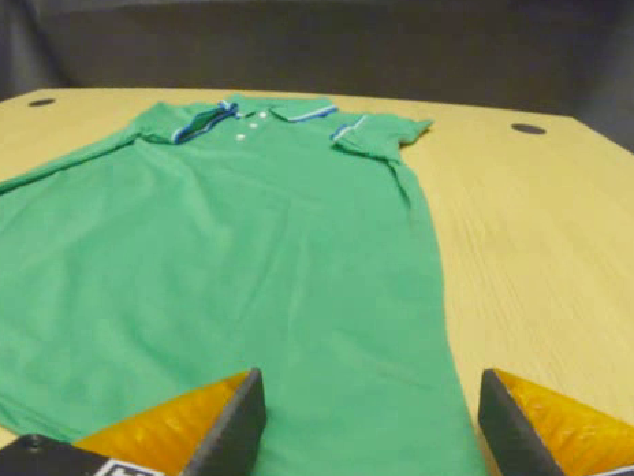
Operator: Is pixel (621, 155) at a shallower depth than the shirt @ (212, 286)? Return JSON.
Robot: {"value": false}
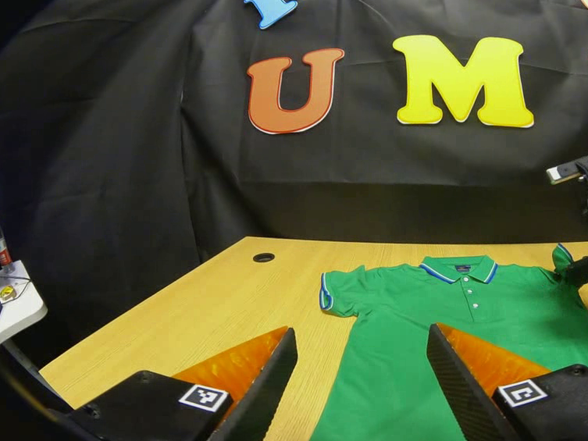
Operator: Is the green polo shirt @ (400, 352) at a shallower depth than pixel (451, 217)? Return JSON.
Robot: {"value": true}
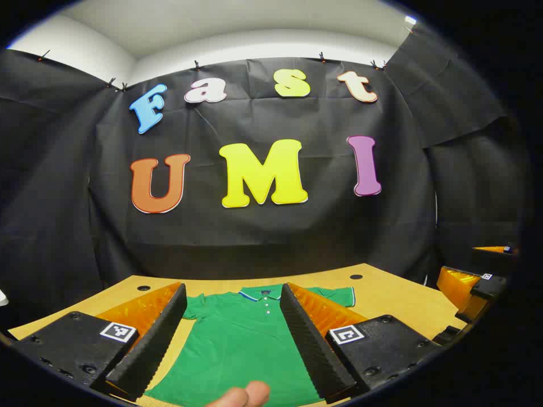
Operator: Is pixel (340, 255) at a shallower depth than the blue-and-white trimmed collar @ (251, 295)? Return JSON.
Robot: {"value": false}
